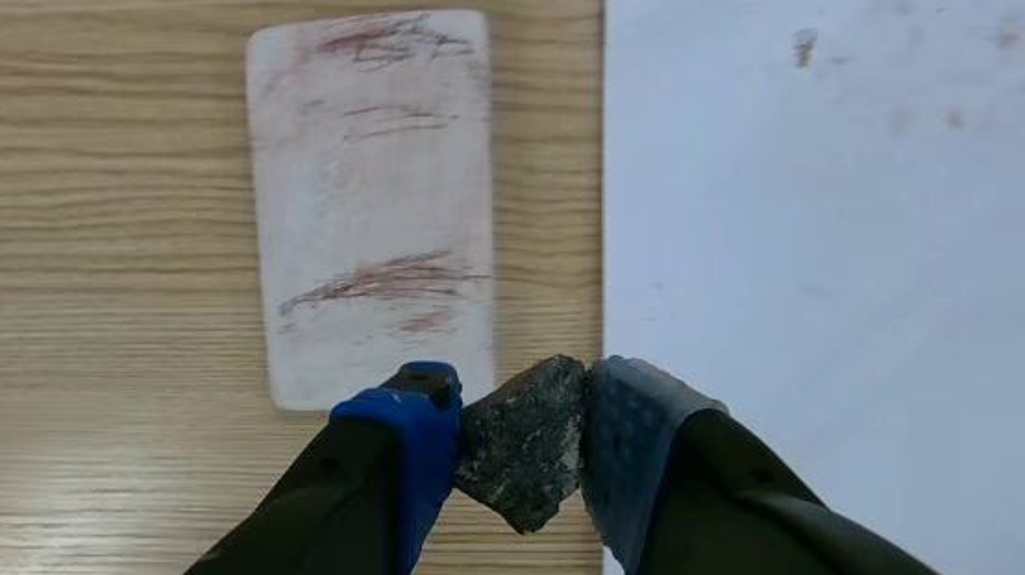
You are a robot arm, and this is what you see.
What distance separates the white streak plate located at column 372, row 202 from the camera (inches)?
around 7.3 inches

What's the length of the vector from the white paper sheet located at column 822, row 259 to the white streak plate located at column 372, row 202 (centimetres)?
around 11.9 centimetres

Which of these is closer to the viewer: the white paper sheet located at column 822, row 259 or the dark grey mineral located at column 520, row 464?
the dark grey mineral

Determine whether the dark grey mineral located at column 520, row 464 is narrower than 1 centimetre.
nope

